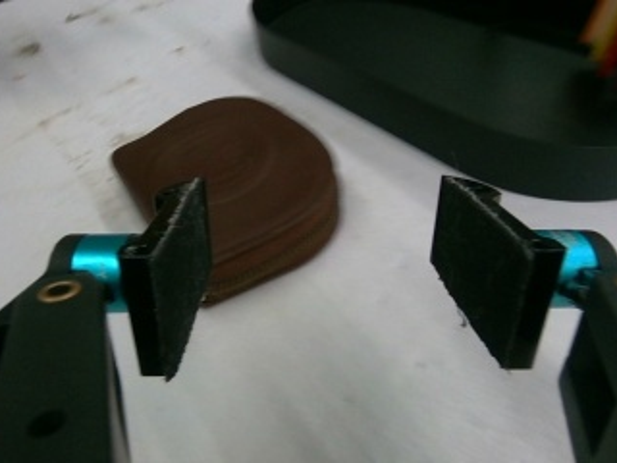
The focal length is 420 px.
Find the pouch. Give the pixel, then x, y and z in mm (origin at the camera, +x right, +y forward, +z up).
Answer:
[243, 182], at (-27, 176, 21)

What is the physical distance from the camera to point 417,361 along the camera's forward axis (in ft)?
0.478

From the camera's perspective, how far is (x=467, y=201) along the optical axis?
92 mm

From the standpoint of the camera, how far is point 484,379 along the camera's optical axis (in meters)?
0.140

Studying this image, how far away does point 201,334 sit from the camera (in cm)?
16.0

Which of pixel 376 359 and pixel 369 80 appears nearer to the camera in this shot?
pixel 376 359

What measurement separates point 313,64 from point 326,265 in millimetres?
135

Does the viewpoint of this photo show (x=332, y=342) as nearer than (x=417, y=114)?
Yes

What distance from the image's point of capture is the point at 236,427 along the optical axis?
13.7cm

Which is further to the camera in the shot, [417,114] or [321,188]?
[417,114]

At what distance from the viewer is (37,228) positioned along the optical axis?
21.0cm

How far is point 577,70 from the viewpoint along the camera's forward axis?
25.1 centimetres

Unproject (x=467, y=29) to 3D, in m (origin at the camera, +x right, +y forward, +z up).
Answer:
(0.110, 0.294, 0.140)

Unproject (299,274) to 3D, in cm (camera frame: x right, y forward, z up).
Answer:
(-0.4, 17.5, -1.8)

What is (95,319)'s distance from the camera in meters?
0.063

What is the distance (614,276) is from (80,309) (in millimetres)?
90

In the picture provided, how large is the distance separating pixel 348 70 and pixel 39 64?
0.283 meters

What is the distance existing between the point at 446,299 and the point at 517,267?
9.0cm
